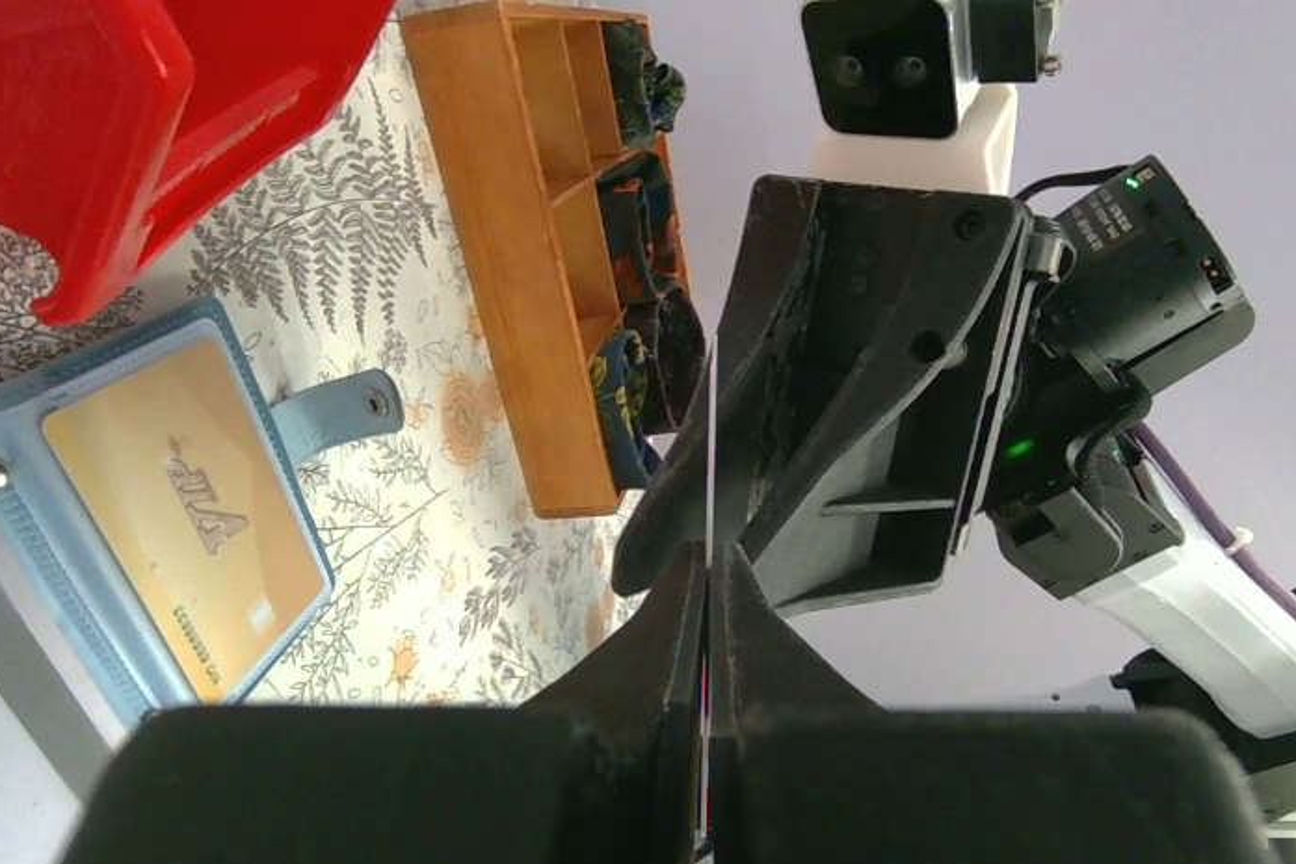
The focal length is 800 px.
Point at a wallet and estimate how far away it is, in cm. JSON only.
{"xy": [112, 465], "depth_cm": 18.4}
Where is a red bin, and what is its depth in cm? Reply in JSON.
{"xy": [112, 103], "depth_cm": 12.7}
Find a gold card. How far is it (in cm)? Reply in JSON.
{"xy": [157, 441], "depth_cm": 19.6}
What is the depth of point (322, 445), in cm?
26.4
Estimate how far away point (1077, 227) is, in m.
0.259
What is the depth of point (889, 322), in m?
0.191
